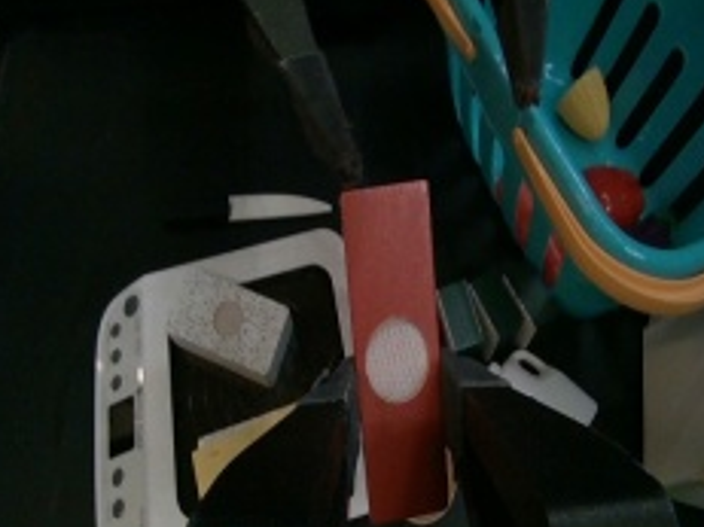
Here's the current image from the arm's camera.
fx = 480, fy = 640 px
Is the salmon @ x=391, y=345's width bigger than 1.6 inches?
No.

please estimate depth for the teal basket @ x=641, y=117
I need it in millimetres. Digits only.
369

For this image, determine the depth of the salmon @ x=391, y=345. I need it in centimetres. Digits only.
13.2

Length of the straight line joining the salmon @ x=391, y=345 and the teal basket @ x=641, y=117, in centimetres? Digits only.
33.5

